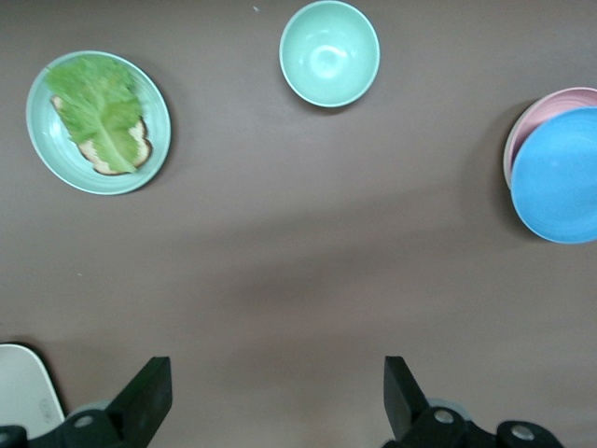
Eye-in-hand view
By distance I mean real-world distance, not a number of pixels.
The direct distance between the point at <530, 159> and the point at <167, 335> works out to six hundred fifty-six millimetres.
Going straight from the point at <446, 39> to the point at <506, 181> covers two hundred thirty-five millimetres.
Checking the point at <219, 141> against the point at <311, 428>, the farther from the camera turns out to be the point at <311, 428>.
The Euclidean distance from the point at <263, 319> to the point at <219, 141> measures two hundred ninety-nine millimetres.
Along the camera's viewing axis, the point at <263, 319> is six hundred ten millimetres out.
